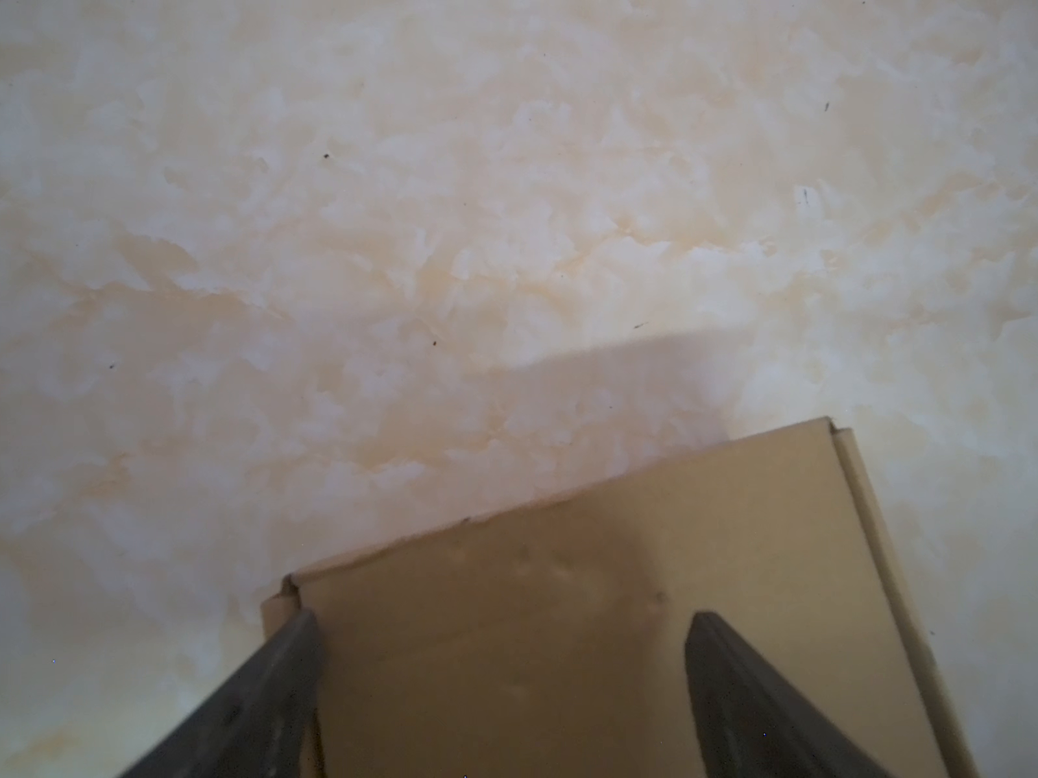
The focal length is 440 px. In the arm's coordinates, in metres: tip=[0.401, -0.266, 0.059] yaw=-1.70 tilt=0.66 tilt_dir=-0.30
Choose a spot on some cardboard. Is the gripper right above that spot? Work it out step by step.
Cardboard: pixel (504, 630)
Spot straight below the gripper: (494, 625)
Error right in the image ≈ 0.002 m
Error up in the image ≈ -0.001 m
Image right, in the arm's axes = (cos(yaw), sin(yaw)) = (cos(-1.70), sin(-1.70)) = (-0.129, -0.992)
Image up, in the arm's axes = (-sin(yaw), cos(yaw)) = (0.992, -0.129)
Move = error right × image right + error up × image up = 0.002 × (-0.129, -0.992) + (-0.001) × (0.992, -0.129) = (-0.001, -0.002) m
Target = tip + move = (0.401, -0.266) + (-0.001, -0.002) = (0.400, -0.268) m
Distance to move = √((-0.001)² + (-0.002)²) = 0.002 m
Lined up (within 0.02 m)? 0.002 < 0.02, so yes
